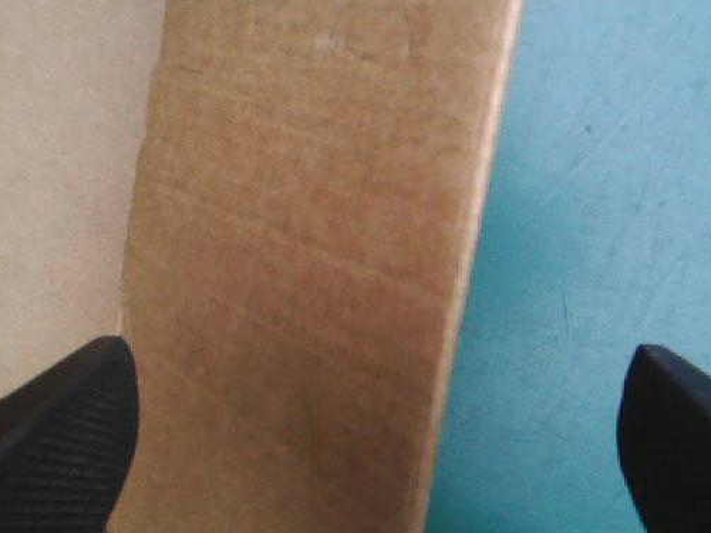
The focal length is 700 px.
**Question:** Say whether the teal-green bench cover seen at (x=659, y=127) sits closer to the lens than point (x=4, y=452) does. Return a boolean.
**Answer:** false

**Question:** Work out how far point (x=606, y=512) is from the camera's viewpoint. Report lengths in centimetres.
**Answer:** 22.6 centimeters

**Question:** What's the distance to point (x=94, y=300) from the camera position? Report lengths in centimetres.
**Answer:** 22.9 centimeters

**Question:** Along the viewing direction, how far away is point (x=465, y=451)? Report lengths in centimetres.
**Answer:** 22.7 centimeters

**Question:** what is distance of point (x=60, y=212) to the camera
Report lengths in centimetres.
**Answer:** 22.5 centimeters

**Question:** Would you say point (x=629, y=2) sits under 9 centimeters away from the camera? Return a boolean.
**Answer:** false

